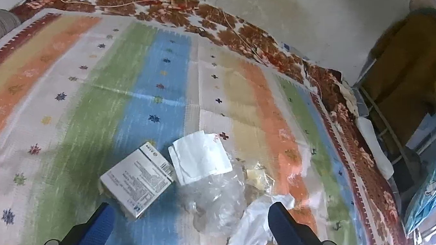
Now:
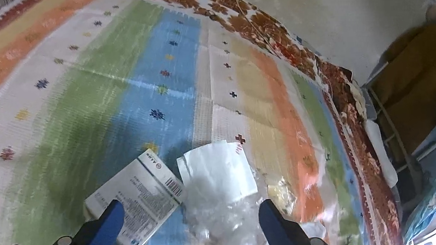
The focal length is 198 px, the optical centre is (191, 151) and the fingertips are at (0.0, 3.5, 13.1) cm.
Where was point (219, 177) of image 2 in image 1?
[199, 158]
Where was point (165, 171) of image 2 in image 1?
[160, 158]
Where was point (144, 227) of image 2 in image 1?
[144, 198]
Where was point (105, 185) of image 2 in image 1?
[115, 167]
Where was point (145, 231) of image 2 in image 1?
[145, 200]
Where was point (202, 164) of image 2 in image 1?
[186, 149]
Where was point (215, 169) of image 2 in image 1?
[196, 152]
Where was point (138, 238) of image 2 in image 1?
[139, 205]
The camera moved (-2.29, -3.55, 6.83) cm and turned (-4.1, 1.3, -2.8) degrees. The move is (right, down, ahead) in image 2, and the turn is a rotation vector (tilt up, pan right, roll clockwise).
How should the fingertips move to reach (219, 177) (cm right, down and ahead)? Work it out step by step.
Same point in image 1: (199, 158)
Lens distortion: small
Without the rotation = (199, 158) rotated by (4.1, -1.3, 2.8) degrees = (194, 144)
Disparity in y = 144 − 177 = -33 px
Pixels from centre = 144 − 151 = -7 px
Depth = (focal length × move down − pixels from centre × move ahead) ÷ disparity = (198 × (-3.55) − (-7) × 6.83) ÷ (-33) = (-702.9 − (-47.81)) ÷ (-33) = -655.09 ÷ (-33) = 19.9 cm
Right of the camera = (x − centre x) × depth ÷ focal length = (219 − 191) × 19.9 ÷ 198 = 2.8 cm
Down from the camera = (y − centre y) × depth ÷ focal length = (177 − 151) × 19.9 ÷ 198 = 2.6 cm
From the fingertips = (right, down, depth) − fingertips = (2.8, 2.6, 19.9) − (0.0, 3.5, 13.1) = (2.8, -0.9, 6.8) cm
Would the fingertips close on that exact spot? no
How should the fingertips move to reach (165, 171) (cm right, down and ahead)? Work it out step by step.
Same point in image 1: (160, 158)
Lens distortion: small
Without the rotation = (160, 158) rotated by (4.1, -1.3, 2.8) degrees = (155, 142)
Disparity in y = 142 − 171 = -29 px
Pixels from centre = 142 − 151 = -9 px
Depth = (focal length × move down − pixels from centre × move ahead) ÷ disparity = (198 × (-3.55) − (-9) × 6.83) ÷ (-29) = (-702.9 − (-61.47)) ÷ (-29) = -641.43 ÷ (-29) = 22.1 cm
Right of the camera = (x − centre x) × depth ÷ focal length = (165 − 191) × 22.1 ÷ 198 = -2.9 cm
Down from the camera = (y − centre y) × depth ÷ focal length = (171 − 151) × 22.1 ÷ 198 = 2.2 cm
From the fingertips = (right, down, depth) − fingertips = (-2.9, 2.2, 22.1) − (0.0, 3.5, 13.1) = (-2.9, -1.3, 9.0) cm
Would the fingertips close on that exact spot? no
